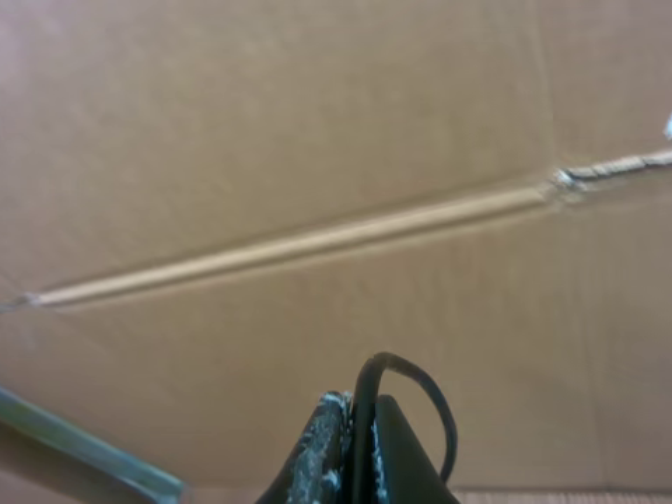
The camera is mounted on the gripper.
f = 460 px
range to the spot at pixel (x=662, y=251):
8.5 in.
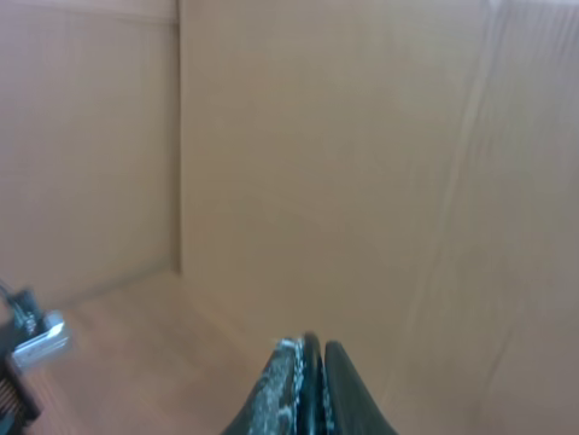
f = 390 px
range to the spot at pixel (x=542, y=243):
17.6 in.
